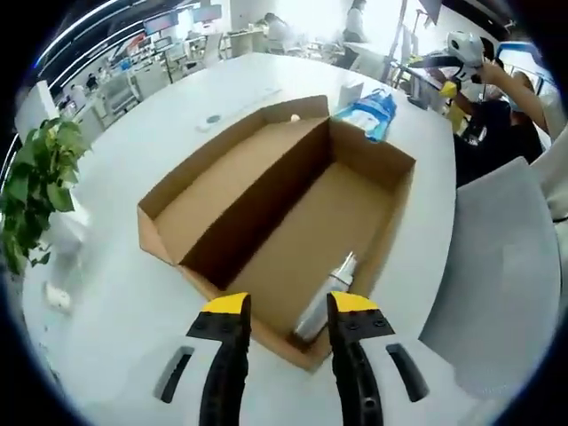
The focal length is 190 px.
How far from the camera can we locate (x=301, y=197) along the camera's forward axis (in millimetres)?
291

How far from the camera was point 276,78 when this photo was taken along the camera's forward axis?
22.19 inches

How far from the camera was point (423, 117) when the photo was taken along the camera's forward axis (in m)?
0.492

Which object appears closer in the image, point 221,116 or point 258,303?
point 258,303

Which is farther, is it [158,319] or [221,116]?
[221,116]

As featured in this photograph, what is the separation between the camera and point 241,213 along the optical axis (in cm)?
20.2

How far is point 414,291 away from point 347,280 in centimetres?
12.6

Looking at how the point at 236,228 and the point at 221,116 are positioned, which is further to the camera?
the point at 221,116

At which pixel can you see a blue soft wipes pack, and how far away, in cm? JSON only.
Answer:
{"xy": [370, 111], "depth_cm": 39.2}

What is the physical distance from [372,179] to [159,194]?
0.358m

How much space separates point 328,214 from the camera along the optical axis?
276 mm

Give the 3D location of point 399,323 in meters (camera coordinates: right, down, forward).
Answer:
(0.153, 0.157, 0.194)

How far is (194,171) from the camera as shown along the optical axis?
281mm

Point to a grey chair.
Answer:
(498, 265)

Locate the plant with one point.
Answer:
(35, 187)

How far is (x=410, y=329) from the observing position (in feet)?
0.613

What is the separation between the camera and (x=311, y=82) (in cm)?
55.1

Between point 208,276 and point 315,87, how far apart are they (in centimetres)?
61.7

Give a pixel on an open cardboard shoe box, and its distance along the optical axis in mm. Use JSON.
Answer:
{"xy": [266, 222], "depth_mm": 258}

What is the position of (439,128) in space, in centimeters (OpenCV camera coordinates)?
(54.6, -30.3, 47.1)

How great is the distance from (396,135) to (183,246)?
1.663 ft
